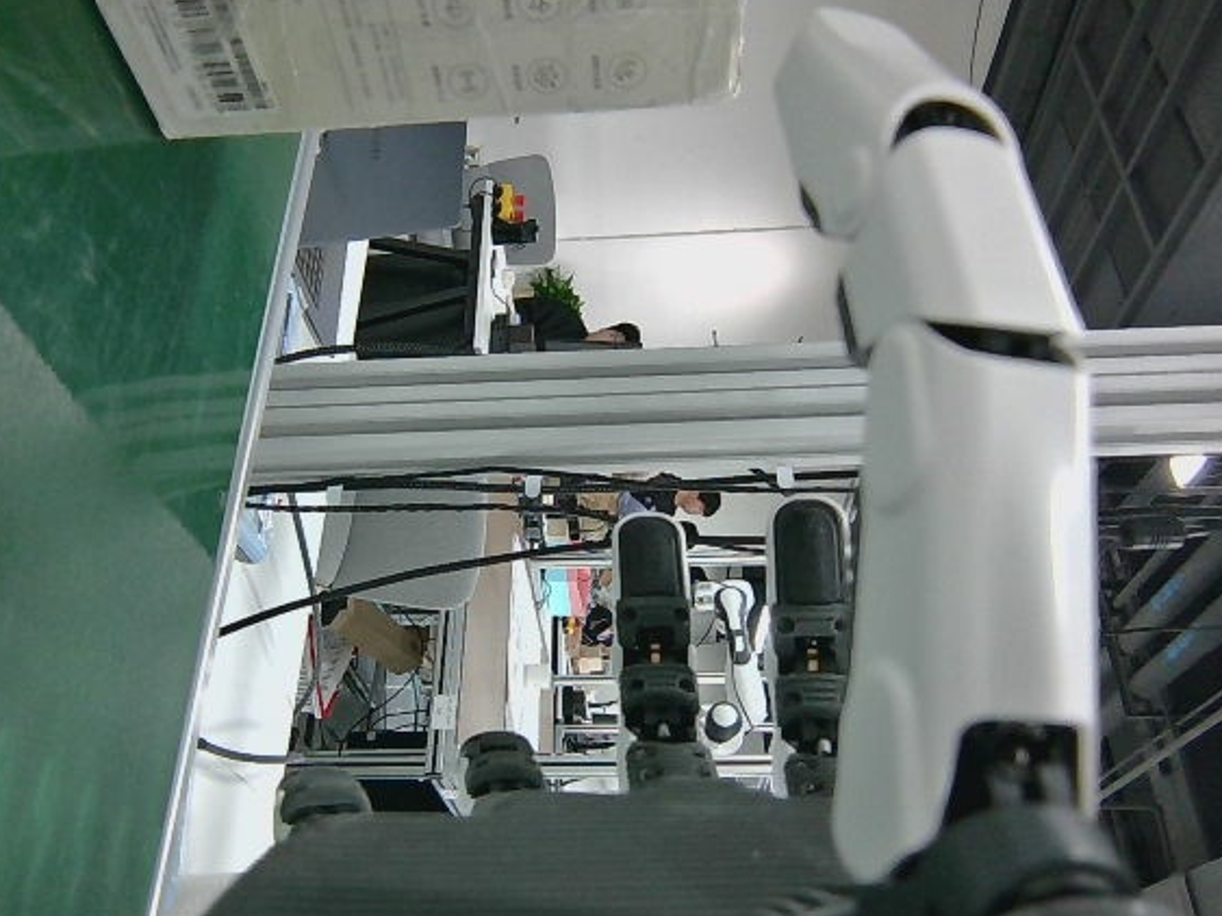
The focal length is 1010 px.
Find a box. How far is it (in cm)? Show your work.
Position in the image: (224, 59)
Endpoints: (129, 64), (736, 64)
Span in pixels = 736 - 129 = 607 px
Real span ≈ 16.2 cm
Depth = focal length · real span / span in pixels = 1010 · 16.2 / 607 = 27.0 cm
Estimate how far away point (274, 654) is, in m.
1.16
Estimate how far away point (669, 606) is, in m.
0.23
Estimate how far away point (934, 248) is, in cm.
8.9
